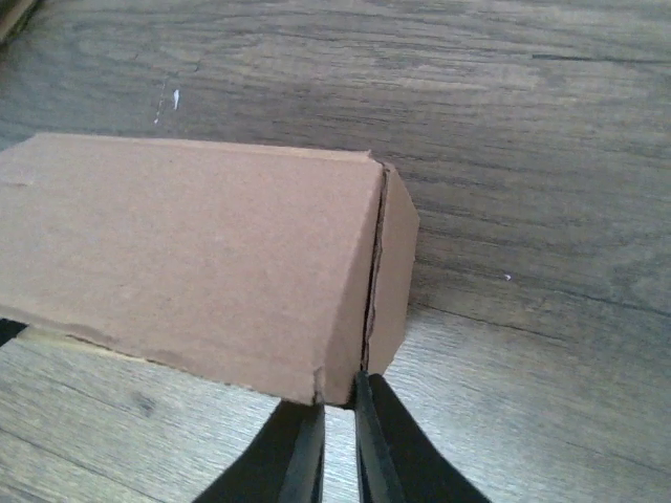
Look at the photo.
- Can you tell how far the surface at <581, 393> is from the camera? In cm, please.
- 17.1 cm
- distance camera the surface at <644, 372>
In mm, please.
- 165 mm
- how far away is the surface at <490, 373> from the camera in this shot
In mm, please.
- 181 mm
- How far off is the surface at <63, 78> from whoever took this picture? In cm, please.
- 26.0 cm
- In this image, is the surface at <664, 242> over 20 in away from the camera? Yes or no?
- no
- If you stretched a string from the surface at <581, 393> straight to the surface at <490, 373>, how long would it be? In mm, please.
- 37 mm
